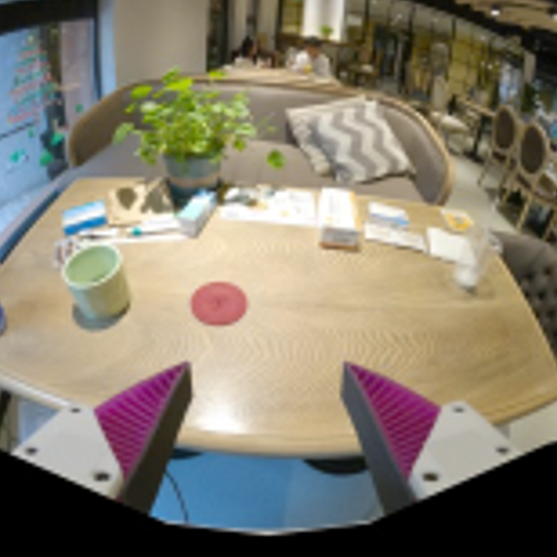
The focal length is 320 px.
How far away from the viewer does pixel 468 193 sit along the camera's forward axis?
272.0cm

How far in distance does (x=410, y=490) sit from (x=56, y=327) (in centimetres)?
52.4

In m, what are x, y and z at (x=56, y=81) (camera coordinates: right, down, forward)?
(-1.183, -1.008, 1.093)

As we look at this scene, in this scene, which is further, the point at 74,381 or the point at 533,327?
the point at 533,327

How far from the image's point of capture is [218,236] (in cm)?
61.9

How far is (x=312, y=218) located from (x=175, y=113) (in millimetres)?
377

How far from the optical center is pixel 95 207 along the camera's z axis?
1.998 feet

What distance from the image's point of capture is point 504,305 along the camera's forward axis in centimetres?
53.9

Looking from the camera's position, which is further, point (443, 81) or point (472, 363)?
point (443, 81)

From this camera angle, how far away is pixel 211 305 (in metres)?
0.491

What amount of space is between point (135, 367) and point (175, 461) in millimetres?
711

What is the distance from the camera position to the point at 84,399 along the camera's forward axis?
0.342 meters

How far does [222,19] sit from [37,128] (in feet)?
12.275

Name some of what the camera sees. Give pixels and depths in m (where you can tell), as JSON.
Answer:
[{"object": "plant", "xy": [193, 128], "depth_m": 0.567}, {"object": "coaster", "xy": [218, 305], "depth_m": 0.493}, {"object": "table", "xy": [298, 352], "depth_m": 0.443}, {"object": "cup", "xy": [95, 280]}]

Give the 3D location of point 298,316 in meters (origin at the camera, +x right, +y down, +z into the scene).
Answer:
(0.031, 0.060, 0.493)

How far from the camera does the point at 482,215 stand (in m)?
2.427

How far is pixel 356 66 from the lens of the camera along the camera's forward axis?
436.1cm

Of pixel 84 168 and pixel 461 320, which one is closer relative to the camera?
pixel 461 320
